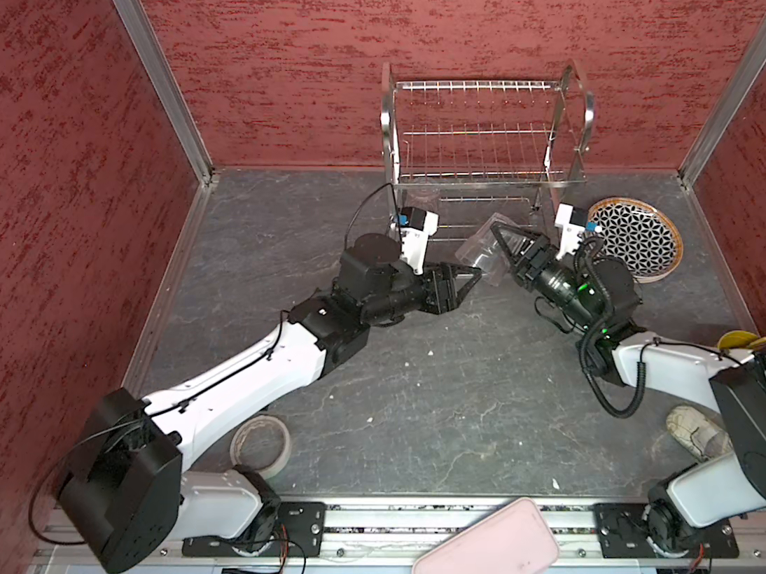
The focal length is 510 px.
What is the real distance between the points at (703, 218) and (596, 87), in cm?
43.7
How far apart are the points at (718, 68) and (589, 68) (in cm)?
27.1
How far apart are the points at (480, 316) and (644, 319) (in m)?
0.319
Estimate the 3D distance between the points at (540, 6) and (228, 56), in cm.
62.0
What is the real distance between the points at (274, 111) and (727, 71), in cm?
97.4
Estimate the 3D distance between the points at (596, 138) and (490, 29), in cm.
39.2
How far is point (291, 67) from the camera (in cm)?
104.1
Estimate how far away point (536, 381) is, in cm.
90.8
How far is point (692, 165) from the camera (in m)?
1.225
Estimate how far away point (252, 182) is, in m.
1.205
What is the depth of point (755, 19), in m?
0.968
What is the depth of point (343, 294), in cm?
61.8
